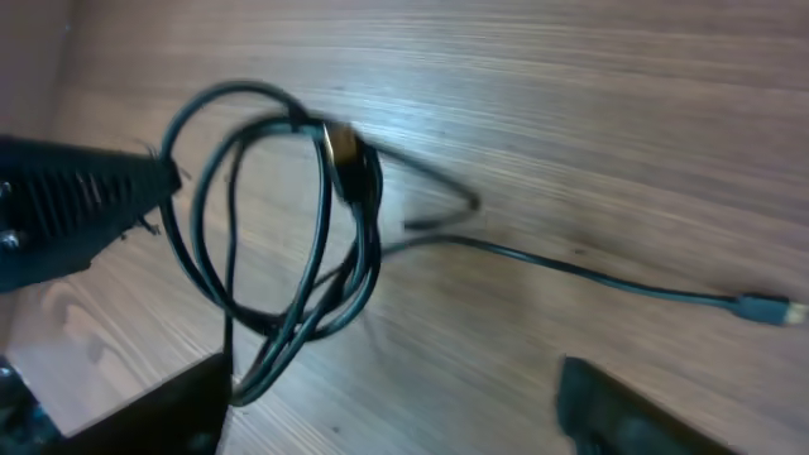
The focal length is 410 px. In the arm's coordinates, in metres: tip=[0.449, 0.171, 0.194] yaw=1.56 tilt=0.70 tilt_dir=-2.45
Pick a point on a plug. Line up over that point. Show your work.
Plug: at (765, 307)
Going straight down, the gripper lands at: (547, 301)
Offset right in the image ≈ 0.111 m
Offset up in the image ≈ 0.002 m
Image right, in the arm's axes = (cos(yaw), sin(yaw)) = (cos(1.56), sin(1.56)) = (0.011, 1.000)
Image up, in the arm's axes = (-sin(yaw), cos(yaw)) = (-1.000, 0.011)
Move = offset right · image right + offset up · image up = 0.111 · (0.011, 1.000) + 0.002 · (-1.000, 0.011) = (-0.001, 0.111) m
Target = tip + move = (0.449, 0.171) + (-0.001, 0.111) = (0.448, 0.282) m
Length of the move = √((-0.001)² + 0.111²) = 0.111 m
Lined up before moving (within 0.02 m)? 0.111 ≥ 0.02, so no
